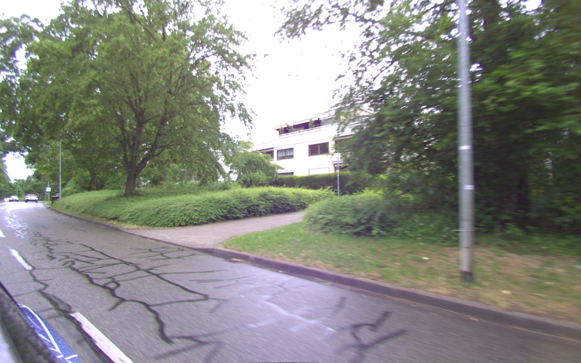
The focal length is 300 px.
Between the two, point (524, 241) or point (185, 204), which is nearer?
point (524, 241)

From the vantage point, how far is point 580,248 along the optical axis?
5.35 meters

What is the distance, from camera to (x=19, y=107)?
1594cm

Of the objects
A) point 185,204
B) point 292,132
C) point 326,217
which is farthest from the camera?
point 292,132

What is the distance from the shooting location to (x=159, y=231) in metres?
11.7

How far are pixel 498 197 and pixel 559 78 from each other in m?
2.45

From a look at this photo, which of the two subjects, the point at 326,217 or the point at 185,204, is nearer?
the point at 326,217

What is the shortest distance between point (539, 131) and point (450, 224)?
256 centimetres

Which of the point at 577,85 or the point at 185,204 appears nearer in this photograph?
the point at 577,85

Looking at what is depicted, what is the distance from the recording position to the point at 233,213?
46.0 ft

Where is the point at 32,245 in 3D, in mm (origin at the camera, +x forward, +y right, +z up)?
(8441, -7076, -1775)

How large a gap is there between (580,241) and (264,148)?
35712 millimetres

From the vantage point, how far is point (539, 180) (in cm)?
662

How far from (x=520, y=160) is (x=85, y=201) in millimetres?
24698

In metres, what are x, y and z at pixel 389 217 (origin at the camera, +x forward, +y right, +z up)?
(7.27, 2.50, -0.87)

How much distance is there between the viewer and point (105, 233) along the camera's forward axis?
38.1ft

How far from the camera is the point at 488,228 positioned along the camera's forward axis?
637 cm

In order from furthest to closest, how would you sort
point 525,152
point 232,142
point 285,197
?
point 232,142, point 285,197, point 525,152

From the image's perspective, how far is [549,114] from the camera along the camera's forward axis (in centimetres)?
497

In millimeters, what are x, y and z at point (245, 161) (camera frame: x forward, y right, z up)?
(23005, -3062, 1388)

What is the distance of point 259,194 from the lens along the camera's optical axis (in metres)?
15.9

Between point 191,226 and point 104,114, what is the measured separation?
6018mm

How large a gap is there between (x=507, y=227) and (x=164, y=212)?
11710mm
